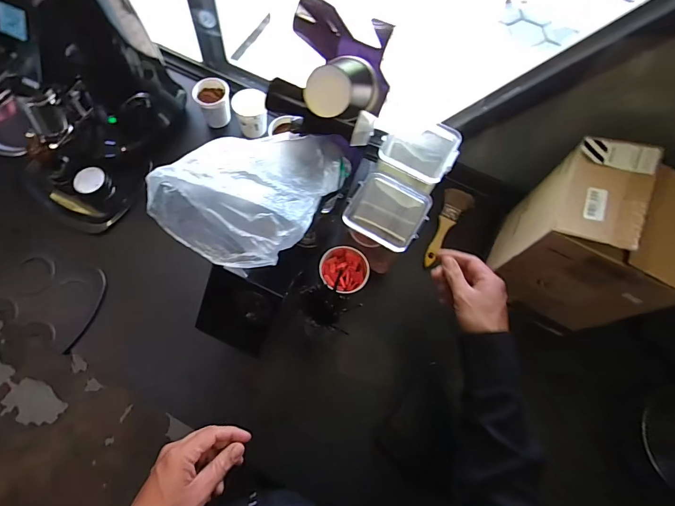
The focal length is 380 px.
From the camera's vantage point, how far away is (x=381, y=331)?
0.67 m

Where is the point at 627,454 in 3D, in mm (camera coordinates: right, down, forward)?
(435, 305, 613)

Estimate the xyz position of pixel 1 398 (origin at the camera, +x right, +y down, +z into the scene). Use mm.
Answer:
(-1312, 566, 1362)

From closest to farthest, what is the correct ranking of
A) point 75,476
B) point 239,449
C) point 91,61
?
point 239,449 → point 91,61 → point 75,476

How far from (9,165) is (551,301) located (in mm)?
1046

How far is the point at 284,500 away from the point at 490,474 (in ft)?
0.82

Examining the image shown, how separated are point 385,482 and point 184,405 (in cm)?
39.7

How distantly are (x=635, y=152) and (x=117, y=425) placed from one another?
166.8cm

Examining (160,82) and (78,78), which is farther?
(160,82)

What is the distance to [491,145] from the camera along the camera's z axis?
788mm

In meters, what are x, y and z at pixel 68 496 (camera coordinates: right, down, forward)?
(-0.977, 0.881, 1.286)

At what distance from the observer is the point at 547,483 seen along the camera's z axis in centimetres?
71.0

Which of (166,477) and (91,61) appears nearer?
(166,477)

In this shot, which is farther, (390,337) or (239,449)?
(390,337)

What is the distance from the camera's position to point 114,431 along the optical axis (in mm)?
1353

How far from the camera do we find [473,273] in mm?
529

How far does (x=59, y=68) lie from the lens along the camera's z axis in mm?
560

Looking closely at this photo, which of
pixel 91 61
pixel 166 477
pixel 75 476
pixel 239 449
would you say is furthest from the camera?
pixel 75 476

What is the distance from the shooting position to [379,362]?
67.2 cm

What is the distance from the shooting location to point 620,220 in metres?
0.47

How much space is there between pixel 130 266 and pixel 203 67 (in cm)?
46.9

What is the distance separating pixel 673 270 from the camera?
1.856 feet

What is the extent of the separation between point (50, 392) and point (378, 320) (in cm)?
143.9
